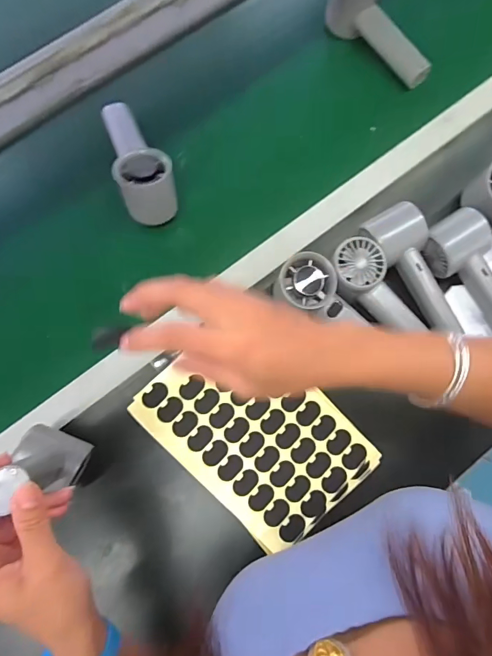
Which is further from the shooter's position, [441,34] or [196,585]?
[441,34]

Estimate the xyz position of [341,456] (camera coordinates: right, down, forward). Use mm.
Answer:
(103, 139, 413)

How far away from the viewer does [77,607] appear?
269 millimetres

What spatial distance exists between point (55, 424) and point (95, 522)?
0.359 ft

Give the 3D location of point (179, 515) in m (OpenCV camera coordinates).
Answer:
(-0.073, 0.214, 0.446)

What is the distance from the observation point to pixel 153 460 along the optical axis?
1.496 ft

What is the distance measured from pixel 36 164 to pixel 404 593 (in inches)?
24.98

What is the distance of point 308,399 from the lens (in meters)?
0.43

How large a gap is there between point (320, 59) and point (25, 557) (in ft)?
2.07

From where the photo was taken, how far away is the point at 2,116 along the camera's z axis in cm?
58.6

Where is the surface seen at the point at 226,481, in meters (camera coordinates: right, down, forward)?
(-0.018, 0.162, 0.413)

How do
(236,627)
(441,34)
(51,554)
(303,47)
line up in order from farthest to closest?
(441,34) → (303,47) → (51,554) → (236,627)

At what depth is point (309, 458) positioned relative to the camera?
1.360 ft

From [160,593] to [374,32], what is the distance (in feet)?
2.29

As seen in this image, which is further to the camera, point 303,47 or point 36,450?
point 303,47

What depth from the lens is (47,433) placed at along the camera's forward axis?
0.41 metres

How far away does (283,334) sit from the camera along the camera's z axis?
0.913 ft

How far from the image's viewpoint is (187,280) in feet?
0.91

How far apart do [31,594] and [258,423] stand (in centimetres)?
23.9

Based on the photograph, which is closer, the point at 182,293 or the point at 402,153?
the point at 182,293

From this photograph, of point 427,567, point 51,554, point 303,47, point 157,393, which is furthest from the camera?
point 303,47

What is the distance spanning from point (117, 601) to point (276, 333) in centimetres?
33.9

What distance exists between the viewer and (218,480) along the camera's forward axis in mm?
414
